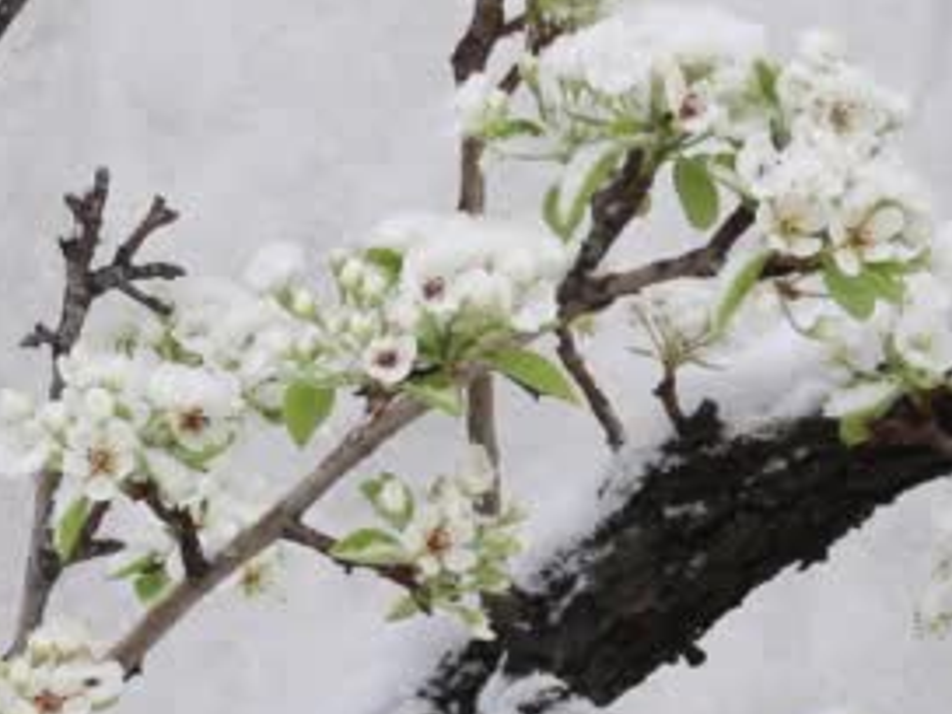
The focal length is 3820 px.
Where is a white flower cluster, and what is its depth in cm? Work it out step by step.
Position in the image: (278, 369)
Edges: (12, 474), (558, 243)
Apparent size = √((558 − 12)² + (474 − 243)²) = 593 px
Actual size ≈ 22.9 cm
Distance = focal length × actual size ÷ apparent size = 3820 × 22.9 ÷ 593 = 147.5 cm
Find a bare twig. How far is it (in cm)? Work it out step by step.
Position in the image: (61, 348)
Edges: (26, 638), (106, 169)
Apparent size = √((106 − 26)² + (638 − 169)²) = 476 px
Actual size ≈ 25.1 cm
Distance = focal length × actual size ÷ apparent size = 3820 × 25.1 ÷ 476 = 201.4 cm
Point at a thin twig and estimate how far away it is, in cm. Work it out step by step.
Position in the image: (267, 526)
Edges: (113, 659), (418, 400)
Apparent size = √((418 − 113)² + (659 − 400)²) = 400 px
Actual size ≈ 16.1 cm
Distance = focal length × actual size ÷ apparent size = 3820 × 16.1 ÷ 400 = 153.8 cm
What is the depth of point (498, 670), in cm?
180.6
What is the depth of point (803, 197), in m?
1.451
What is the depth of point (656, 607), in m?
1.831
